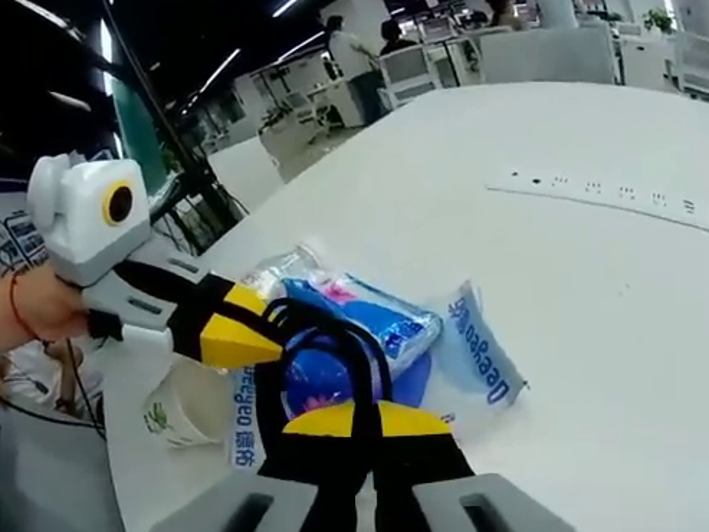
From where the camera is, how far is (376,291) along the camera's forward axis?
271mm

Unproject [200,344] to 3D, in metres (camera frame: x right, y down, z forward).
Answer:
(-0.083, 0.042, 0.145)

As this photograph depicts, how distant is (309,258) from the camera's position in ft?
1.004

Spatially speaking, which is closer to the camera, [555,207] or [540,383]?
[540,383]

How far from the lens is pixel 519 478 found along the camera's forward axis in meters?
0.116

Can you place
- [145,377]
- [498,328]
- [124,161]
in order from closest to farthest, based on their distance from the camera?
[124,161], [498,328], [145,377]

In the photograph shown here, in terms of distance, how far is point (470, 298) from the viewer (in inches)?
7.82

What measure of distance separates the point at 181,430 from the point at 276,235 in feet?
1.098

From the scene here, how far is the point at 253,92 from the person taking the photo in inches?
182.26

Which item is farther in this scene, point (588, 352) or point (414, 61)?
point (414, 61)

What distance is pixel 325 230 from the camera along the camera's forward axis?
408 mm

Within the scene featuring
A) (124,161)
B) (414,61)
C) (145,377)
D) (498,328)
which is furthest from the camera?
(414,61)

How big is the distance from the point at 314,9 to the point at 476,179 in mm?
5796

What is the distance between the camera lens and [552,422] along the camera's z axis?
5.12 inches

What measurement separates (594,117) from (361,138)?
529 millimetres

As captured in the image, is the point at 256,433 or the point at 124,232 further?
the point at 256,433

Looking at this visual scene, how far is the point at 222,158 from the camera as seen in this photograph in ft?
6.091

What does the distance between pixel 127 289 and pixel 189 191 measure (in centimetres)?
52.6

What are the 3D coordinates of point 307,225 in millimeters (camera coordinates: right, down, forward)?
(-70, -61, 444)

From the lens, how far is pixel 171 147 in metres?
0.527

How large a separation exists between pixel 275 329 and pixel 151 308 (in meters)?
0.077

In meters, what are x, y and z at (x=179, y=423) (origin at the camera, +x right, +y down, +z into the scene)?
(-0.133, 0.118, 0.178)

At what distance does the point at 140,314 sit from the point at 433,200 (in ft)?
1.063
